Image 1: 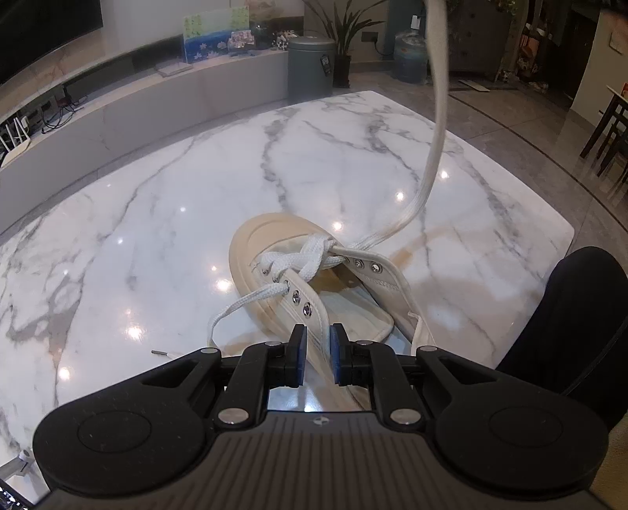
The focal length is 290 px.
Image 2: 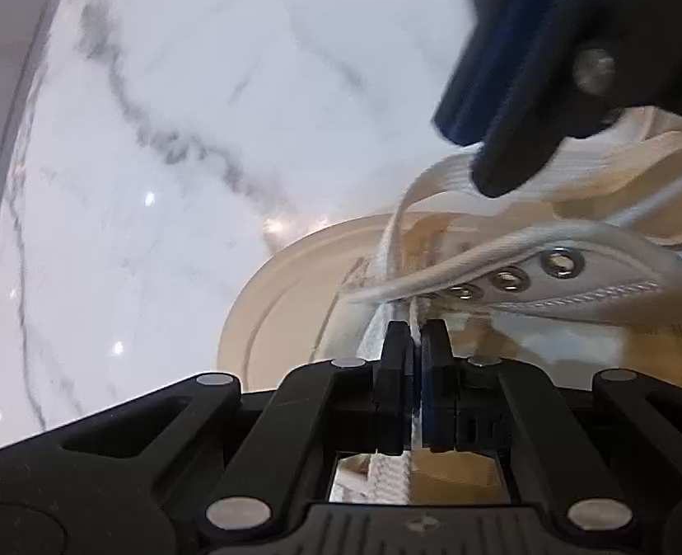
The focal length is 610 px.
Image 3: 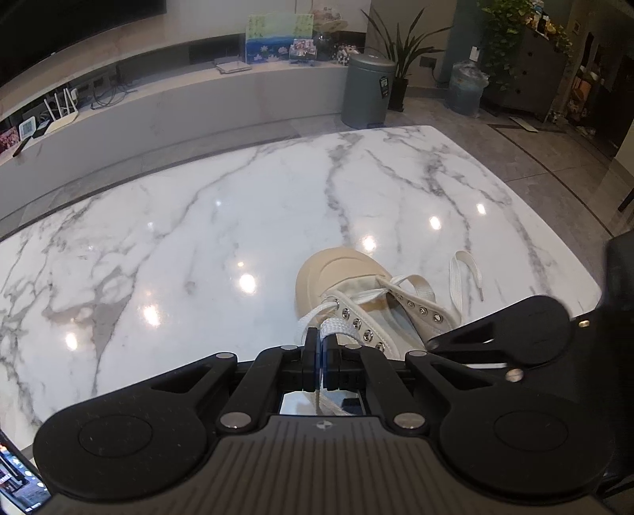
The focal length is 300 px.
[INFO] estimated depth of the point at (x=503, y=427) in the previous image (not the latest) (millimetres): 105
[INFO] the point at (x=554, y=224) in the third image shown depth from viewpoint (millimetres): 1180
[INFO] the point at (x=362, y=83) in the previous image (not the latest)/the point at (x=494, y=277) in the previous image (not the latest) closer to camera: point at (x=494, y=277) in the previous image (not the latest)
